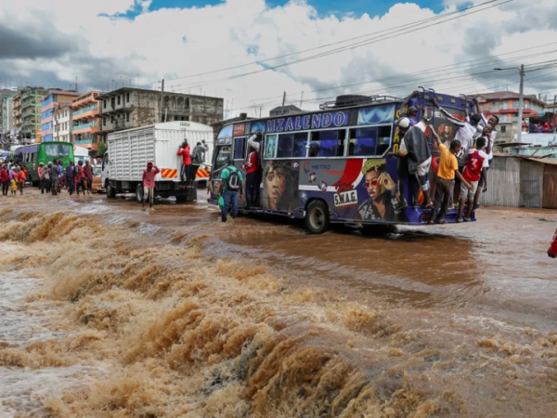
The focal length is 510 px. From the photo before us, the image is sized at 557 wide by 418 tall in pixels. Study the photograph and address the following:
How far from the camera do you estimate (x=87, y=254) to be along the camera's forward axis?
38.0 ft

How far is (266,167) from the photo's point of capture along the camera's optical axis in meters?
13.1

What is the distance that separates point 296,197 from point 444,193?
12.1 feet

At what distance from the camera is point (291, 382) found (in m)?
4.52

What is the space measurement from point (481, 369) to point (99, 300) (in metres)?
6.86

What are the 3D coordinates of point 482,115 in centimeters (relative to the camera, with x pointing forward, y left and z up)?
(1009, -408, 187)

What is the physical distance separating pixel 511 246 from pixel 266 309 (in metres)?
5.99

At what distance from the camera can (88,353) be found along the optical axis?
7006mm

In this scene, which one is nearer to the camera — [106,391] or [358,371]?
[358,371]

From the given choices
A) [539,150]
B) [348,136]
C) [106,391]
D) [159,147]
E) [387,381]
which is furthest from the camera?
[539,150]

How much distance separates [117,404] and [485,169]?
8394 mm

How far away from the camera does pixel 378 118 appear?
32.6ft

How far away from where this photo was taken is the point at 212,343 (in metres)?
5.94

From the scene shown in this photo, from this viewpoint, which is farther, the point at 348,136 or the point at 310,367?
the point at 348,136

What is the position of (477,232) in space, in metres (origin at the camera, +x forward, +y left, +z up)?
(11.98, -4.74, -0.56)

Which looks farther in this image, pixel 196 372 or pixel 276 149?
pixel 276 149

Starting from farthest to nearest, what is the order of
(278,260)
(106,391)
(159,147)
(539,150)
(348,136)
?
(539,150) → (159,147) → (348,136) → (278,260) → (106,391)

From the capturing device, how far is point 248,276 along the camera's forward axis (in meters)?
7.94

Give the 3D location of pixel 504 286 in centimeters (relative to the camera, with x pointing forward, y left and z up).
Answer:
(659, -296, -102)

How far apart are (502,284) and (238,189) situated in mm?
7884

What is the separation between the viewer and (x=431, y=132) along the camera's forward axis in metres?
9.71

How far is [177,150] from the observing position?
1998 centimetres

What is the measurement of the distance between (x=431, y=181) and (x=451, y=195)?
1.66 feet
